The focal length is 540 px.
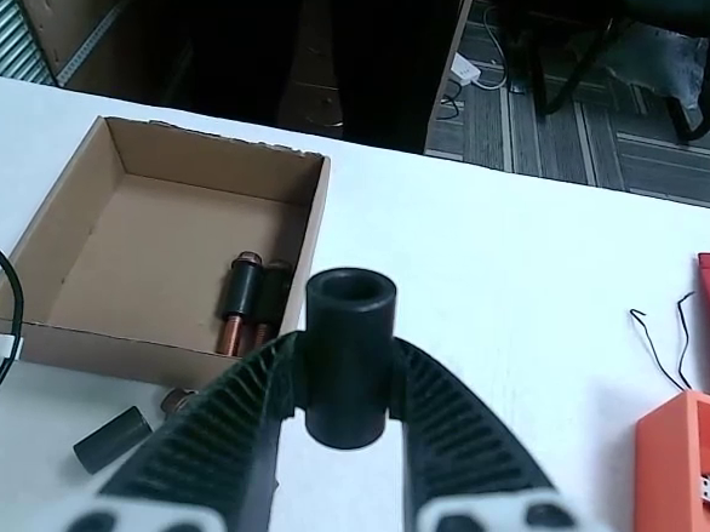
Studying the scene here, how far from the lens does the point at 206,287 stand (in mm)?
340

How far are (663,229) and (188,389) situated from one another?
0.356 metres

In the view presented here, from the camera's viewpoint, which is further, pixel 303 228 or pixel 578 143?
pixel 578 143

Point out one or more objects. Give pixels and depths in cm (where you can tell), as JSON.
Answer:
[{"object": "upright sleeve", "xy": [348, 332]}, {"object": "cardboard box", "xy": [124, 247], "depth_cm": 35.1}]

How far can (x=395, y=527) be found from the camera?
274 mm

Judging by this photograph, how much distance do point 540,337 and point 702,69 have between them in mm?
1726

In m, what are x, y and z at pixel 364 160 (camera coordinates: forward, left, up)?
(0.420, -0.007, 0.081)

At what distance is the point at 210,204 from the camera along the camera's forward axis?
1.241 feet

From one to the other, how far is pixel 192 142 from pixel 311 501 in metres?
0.230

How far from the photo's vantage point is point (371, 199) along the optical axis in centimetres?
39.8

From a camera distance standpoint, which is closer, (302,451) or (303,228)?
(302,451)

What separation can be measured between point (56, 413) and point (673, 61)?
1.914 metres

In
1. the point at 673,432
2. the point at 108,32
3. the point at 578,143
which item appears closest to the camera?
the point at 673,432

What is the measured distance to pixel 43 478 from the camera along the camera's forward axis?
0.270 m

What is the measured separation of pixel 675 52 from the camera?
1.690 metres

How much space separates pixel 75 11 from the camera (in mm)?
1038

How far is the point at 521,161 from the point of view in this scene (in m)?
1.345

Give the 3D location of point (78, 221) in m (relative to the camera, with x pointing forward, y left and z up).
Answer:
(0.338, 0.169, 0.027)
